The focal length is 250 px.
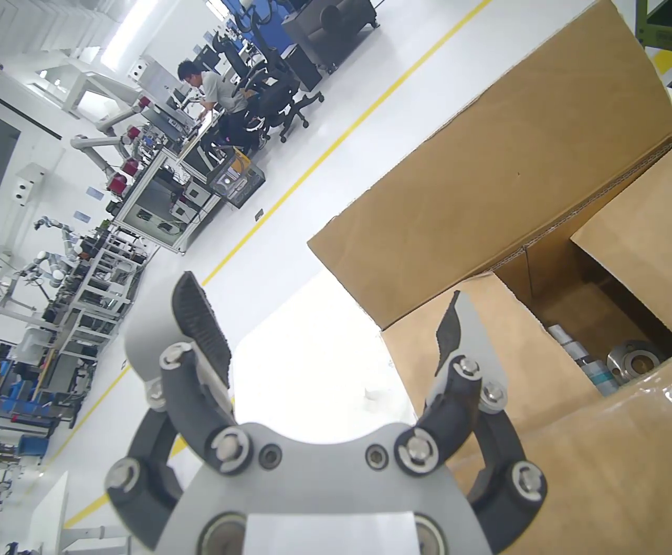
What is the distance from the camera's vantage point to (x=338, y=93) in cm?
245.3

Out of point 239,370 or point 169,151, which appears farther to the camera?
point 169,151

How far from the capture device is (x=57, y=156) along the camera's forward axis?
4.31 m

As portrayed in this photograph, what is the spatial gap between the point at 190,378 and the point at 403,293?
21.9 centimetres

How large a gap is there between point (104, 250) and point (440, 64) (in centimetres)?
517.2

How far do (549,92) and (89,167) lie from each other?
6829mm

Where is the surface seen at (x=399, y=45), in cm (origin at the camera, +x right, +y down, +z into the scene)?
(65.7, -212.2, 214.4)

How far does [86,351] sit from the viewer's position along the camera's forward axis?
147.93 inches

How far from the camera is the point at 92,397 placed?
3254 mm

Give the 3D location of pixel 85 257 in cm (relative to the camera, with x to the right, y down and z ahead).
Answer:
(-394.5, -36.1, 388.4)

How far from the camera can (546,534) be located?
4.74 inches

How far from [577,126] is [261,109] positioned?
3.12m

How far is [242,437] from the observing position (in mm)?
61

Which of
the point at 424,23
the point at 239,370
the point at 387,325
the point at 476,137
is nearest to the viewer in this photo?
the point at 476,137

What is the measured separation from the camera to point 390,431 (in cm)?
6.5

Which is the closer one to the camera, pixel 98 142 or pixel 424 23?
pixel 424 23

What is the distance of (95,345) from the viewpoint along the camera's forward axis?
12.530 ft
